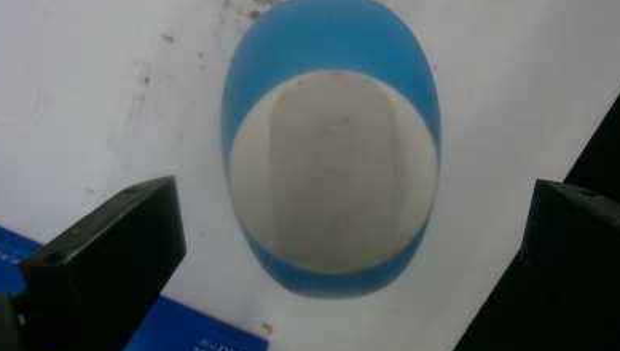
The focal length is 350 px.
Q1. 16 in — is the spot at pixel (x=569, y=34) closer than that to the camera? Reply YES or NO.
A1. YES

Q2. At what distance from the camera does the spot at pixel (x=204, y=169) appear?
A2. 250 mm

